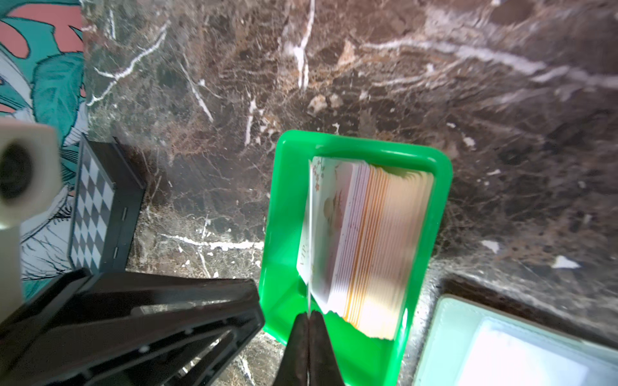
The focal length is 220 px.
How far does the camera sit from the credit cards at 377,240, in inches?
around 4.6 in
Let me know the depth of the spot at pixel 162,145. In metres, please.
around 0.283 m
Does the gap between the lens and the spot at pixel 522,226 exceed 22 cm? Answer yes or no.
no
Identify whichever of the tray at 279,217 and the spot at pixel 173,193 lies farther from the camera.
the spot at pixel 173,193
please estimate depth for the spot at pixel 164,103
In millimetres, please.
around 273 mm
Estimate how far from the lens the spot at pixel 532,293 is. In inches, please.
around 4.5 in
